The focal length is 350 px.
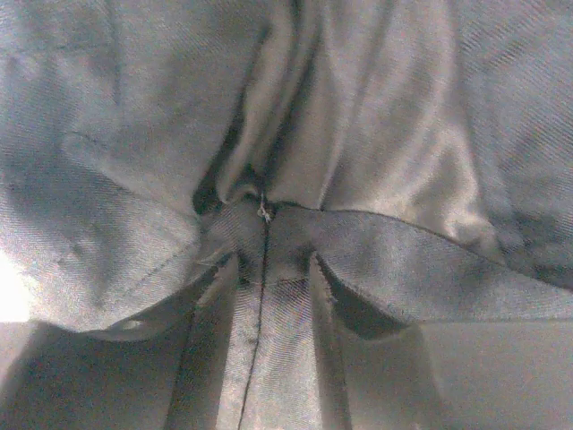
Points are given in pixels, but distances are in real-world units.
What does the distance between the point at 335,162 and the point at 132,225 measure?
95mm

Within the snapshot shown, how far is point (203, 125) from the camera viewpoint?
0.346 feet

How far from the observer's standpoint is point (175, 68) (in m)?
0.09

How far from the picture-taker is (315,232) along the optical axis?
141 mm

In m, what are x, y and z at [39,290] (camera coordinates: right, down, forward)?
(-0.107, 0.031, 0.151)

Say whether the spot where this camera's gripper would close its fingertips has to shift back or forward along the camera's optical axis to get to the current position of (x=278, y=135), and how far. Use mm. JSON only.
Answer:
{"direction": "back", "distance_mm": 35}

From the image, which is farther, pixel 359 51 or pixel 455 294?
pixel 455 294

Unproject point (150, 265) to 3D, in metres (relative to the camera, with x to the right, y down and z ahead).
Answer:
(-0.064, 0.022, 0.165)

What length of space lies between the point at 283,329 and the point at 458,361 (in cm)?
12.5

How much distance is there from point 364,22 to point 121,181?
9.4 cm

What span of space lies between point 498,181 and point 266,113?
0.274 ft

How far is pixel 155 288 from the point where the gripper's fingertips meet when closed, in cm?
6.3

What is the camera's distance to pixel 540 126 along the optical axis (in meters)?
0.11

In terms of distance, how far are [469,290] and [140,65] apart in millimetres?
136

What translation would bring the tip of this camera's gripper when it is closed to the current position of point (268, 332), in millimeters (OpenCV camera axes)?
(-2, 33, 2)

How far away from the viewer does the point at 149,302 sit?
6.59 inches

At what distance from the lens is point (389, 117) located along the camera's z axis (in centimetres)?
11.1

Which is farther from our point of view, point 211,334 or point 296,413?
point 296,413

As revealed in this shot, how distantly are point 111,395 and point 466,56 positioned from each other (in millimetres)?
122

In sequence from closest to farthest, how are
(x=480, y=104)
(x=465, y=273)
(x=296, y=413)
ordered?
(x=480, y=104) → (x=465, y=273) → (x=296, y=413)

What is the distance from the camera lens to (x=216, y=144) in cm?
10.9

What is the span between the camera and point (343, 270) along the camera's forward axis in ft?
0.47

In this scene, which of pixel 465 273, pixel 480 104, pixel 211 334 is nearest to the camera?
pixel 211 334

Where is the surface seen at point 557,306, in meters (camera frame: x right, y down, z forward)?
(0.097, 0.032, 0.125)

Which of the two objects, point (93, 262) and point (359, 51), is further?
point (93, 262)

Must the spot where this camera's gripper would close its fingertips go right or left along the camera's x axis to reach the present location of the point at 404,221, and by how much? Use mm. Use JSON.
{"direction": "right", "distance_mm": 52}

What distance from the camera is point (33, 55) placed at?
8.4 cm
